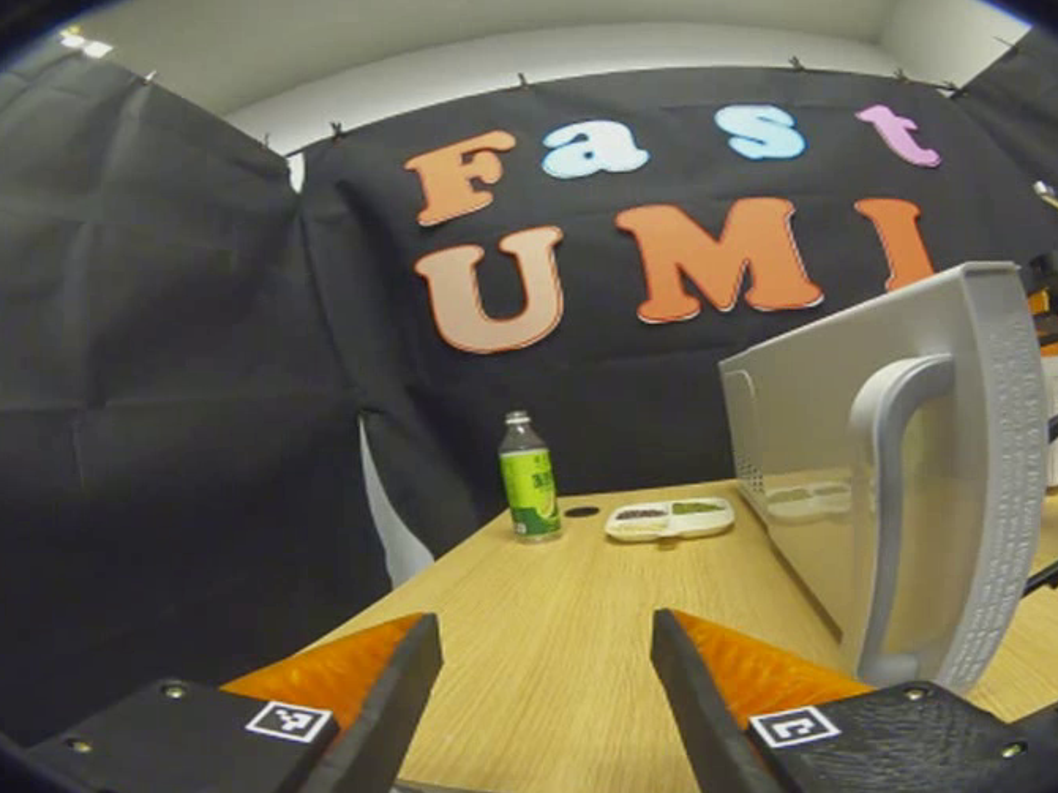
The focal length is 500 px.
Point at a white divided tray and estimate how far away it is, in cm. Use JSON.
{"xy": [671, 522], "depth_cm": 62.0}
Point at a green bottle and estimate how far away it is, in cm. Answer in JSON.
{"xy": [528, 479], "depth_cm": 62.4}
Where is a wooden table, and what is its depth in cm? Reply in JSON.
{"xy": [550, 668], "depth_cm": 31.5}
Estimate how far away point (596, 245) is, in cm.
93.8
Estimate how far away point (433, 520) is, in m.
1.092
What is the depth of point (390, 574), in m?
1.116
